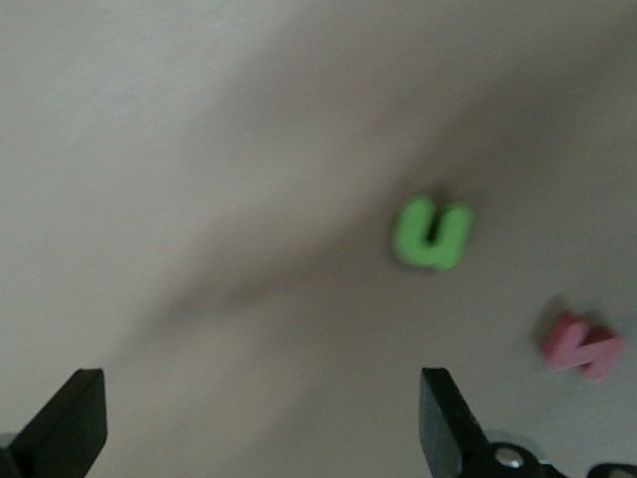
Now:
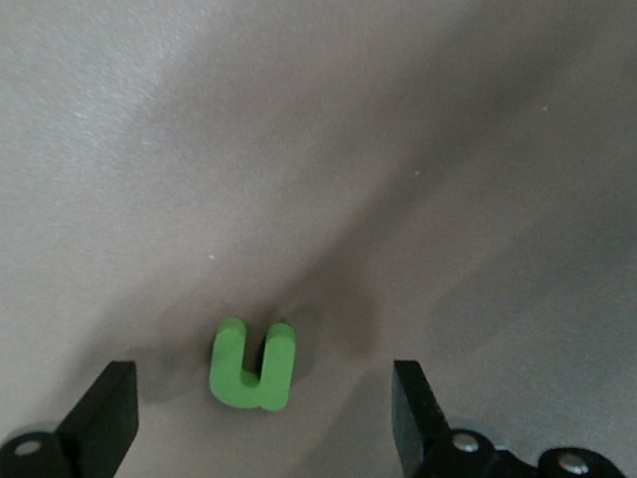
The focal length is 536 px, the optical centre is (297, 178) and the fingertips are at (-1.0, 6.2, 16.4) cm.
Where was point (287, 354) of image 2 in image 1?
[460, 226]
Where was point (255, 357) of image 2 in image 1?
[432, 227]
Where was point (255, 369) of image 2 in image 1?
[430, 236]
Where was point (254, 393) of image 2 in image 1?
[429, 253]
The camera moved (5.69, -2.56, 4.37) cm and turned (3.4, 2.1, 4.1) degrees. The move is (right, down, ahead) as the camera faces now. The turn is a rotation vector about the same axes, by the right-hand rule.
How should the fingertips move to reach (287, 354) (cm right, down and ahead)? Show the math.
Match in image 1: (460, 226)
Lens distortion: small
With the camera's turn undone = (460, 226) rotated by (-3.4, -2.1, -4.1) degrees = (444, 246)
Disparity in x = 444 - 287 = 157 px
Pixels from centre = 444 - 297 = 147 px
Depth = (focal length × move right - pixels from centre × move ahead) / disparity = (536 × 5.69 - 147 × 4.37) / 157 = (3049.84 - 642.39) / 157 = 2407.45 / 157 = 15.3 cm
Right of the camera = (x - centre x) × depth / focal length = (287 - 297) × 15.3 / 536 = -0.3 cm
Down from the camera = (y - centre y) × depth / focal length = (354 - 178) × 15.3 / 536 = 5.0 cm
From the fingertips = (right, down, depth) - fingertips = (-0.3, 5.0, 15.3) - (-1.0, 6.2, 16.4) = (0.7, -1.2, -1.1) cm
Would closing now pinch that exact spot? maybe
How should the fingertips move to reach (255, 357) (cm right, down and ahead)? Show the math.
Match in image 1: (432, 227)
Lens distortion: small
With the camera's turn undone = (432, 227) rotated by (-3.4, -2.1, -4.1) degrees = (416, 250)
Disparity in x = 416 - 255 = 161 px
Pixels from centre = 416 - 297 = 119 px
Depth = (focal length × move right - pixels from centre × move ahead) / disparity = (536 × 5.69 - 119 × 4.37) / 161 = (3049.84 - 520.03) / 161 = 2529.81 / 161 = 15.7 cm
Right of the camera = (x - centre x) × depth / focal length = (255 - 297) × 15.7 / 536 = -1.2 cm
Down from the camera = (y - centre y) × depth / focal length = (357 - 178) × 15.7 / 536 = 5.2 cm
From the fingertips = (right, down, depth) - fingertips = (-1.2, 5.2, 15.7) - (-1.0, 6.2, 16.4) = (-0.2, -1.0, -0.7) cm
Would closing now pinch that exact spot? maybe
